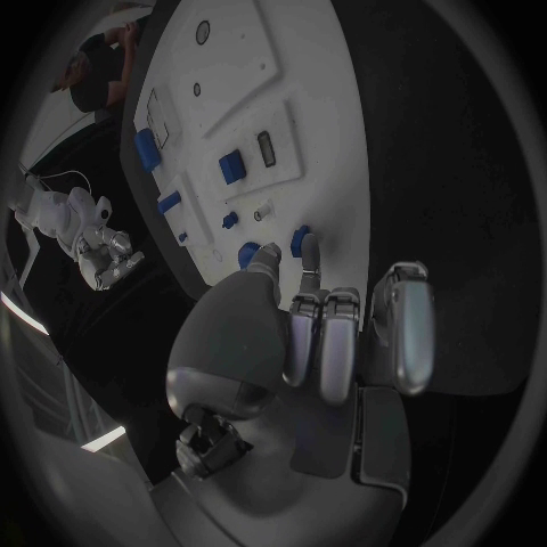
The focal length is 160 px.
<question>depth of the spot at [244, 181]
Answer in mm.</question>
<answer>145</answer>
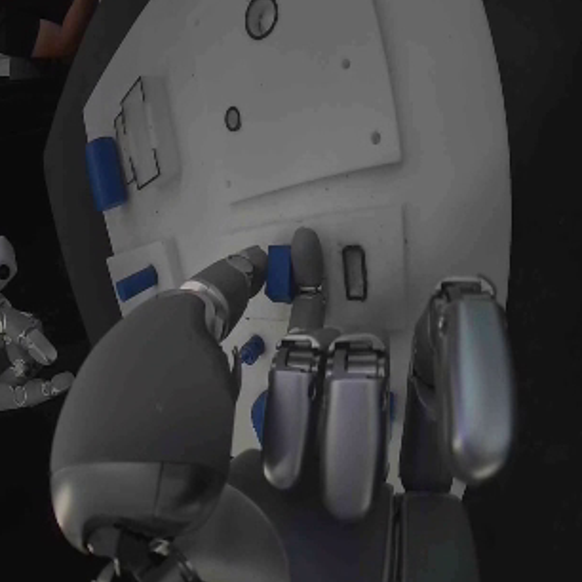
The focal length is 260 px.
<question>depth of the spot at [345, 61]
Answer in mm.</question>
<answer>102</answer>
